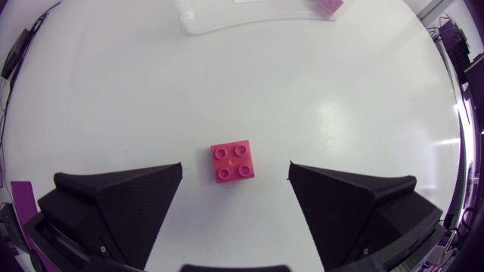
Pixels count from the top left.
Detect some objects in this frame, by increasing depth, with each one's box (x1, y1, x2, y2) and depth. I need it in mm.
- red toy brick: [210, 141, 255, 183], 140 mm
- clear plastic container: [175, 0, 354, 34], 185 mm

